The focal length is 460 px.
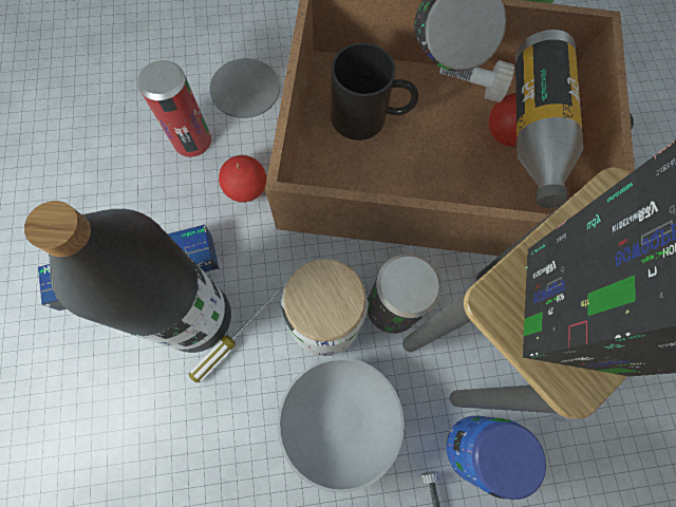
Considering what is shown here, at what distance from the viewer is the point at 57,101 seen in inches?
25.50

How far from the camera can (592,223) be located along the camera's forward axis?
22.9 cm

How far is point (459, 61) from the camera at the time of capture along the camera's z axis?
456 mm

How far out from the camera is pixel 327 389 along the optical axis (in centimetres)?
53.4

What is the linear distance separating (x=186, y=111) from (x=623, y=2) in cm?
70.8

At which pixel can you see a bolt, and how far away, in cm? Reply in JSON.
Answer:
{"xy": [488, 78], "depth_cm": 58.4}

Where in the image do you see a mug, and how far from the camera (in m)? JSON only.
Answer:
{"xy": [364, 78], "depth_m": 0.627}

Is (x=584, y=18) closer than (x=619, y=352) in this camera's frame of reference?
No

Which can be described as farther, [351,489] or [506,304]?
[351,489]

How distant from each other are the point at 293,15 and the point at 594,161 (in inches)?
19.09

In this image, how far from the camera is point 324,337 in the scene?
0.42 metres

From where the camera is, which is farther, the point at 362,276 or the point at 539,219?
the point at 362,276

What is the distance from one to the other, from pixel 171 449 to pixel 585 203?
0.48 metres

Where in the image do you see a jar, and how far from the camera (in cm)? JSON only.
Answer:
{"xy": [496, 456], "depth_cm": 42.5}

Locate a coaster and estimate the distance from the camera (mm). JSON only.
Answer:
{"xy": [244, 88], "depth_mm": 659}

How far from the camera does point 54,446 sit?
1.681 feet

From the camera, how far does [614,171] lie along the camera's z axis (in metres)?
0.33

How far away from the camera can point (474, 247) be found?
0.58 meters

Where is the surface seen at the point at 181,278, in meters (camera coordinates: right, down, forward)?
(-0.126, 0.020, 0.366)

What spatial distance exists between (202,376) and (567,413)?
0.39 m

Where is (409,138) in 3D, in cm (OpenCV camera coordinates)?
(10.0, -16.1, 64.2)
